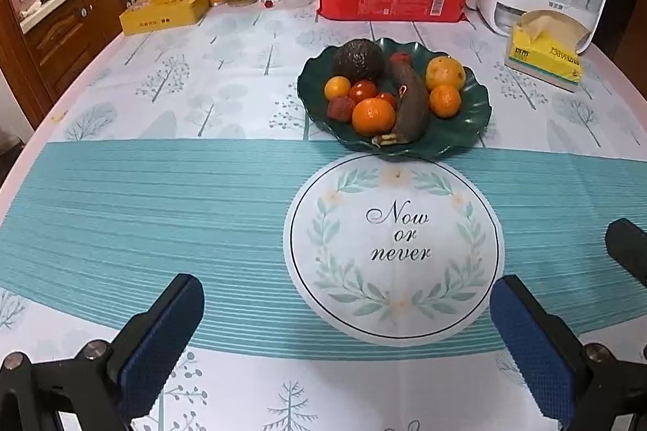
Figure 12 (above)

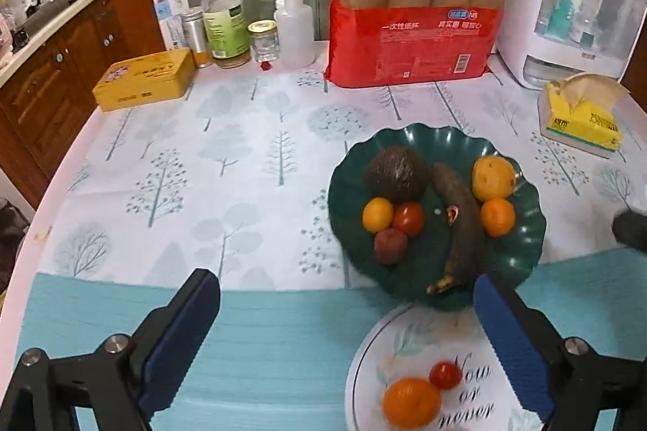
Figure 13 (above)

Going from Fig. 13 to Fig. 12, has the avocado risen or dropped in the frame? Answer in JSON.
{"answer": "risen"}

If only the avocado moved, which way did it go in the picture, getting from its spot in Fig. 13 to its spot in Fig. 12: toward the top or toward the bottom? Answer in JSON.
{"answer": "toward the top"}

